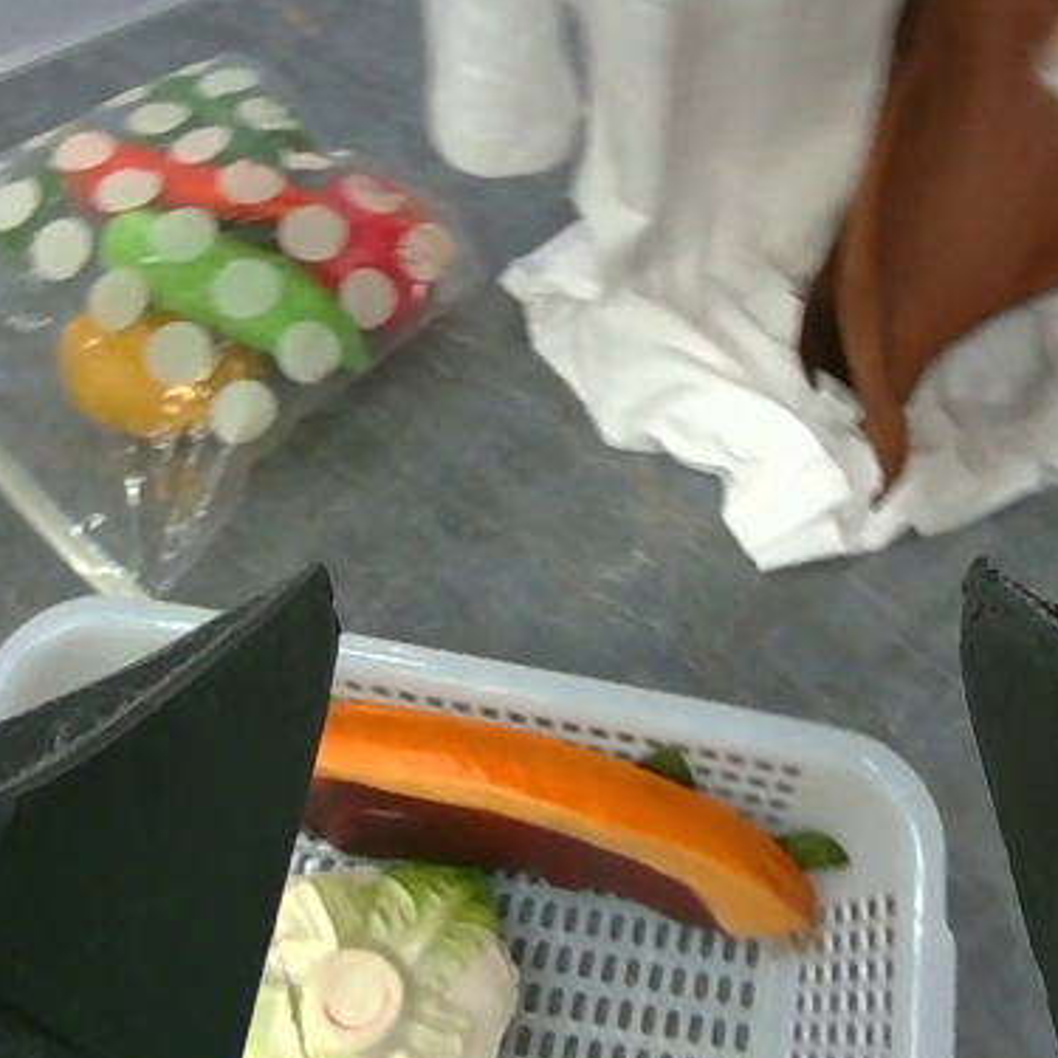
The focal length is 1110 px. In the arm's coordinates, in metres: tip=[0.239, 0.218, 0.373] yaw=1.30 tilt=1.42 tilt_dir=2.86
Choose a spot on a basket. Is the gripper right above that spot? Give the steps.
Basket: at (650, 1022)
Going straight down, the gripper lands at: (599, 955)
Gap right in the image ≈ 0.022 m
Gap up in the image ≈ -0.024 m
Image right, in the arm's axes = (cos(yaw), sin(yaw)) = (cos(1.30), sin(1.30)) = (0.267, 0.964)
Image up, in the arm's axes = (-sin(yaw), cos(yaw)) = (-0.964, 0.267)
Move = gap right · image right + gap up · image up = 0.022 · (0.267, 0.964) + (-0.024) · (-0.964, 0.267) = (0.029, 0.015) m
New position = tip + move = (0.239, 0.218) + (0.029, 0.015) = (0.268, 0.233) m
Length of the move = √(0.029² + 0.015²) = 0.033 m
Lined up (within 0.02 m)? 0.033 ≥ 0.02, so no
